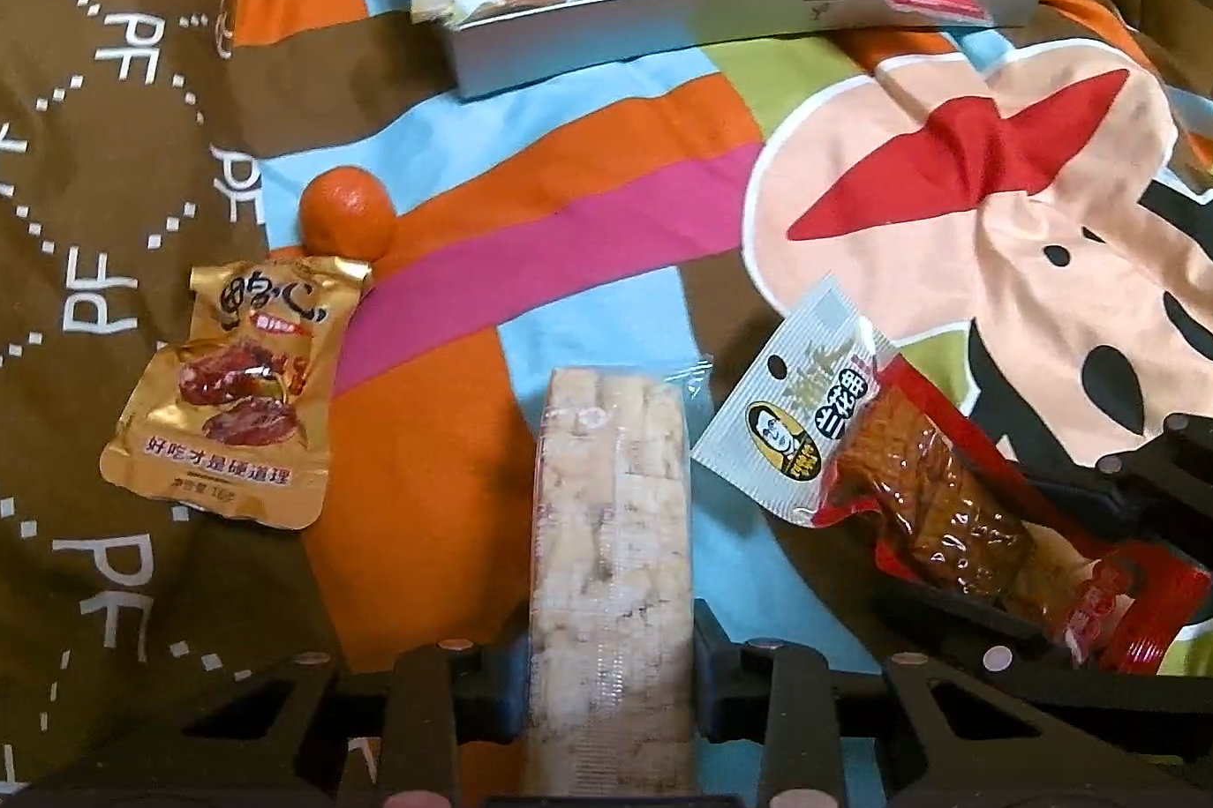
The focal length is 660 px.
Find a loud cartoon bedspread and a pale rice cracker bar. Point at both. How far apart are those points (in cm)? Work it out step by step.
Loud cartoon bedspread: at (605, 187), depth ≈ 21.6 cm
Pale rice cracker bar: at (611, 557), depth ≈ 13.3 cm
Gap in the image plane ≈ 11.5 cm
Depth gap = 21.6 - 13.3 = 8.3 cm
Total distance = sqrt(gap in the image plane^2 + depth gap^2) = sqrt(11.5^2 + 8.3^2) = 14.2 cm
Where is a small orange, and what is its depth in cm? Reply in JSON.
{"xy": [346, 213], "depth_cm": 19.6}
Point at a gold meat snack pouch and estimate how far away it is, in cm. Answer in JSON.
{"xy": [229, 399], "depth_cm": 15.9}
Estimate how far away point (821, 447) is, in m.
0.177
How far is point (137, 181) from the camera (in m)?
0.160
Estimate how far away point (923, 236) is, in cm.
23.5
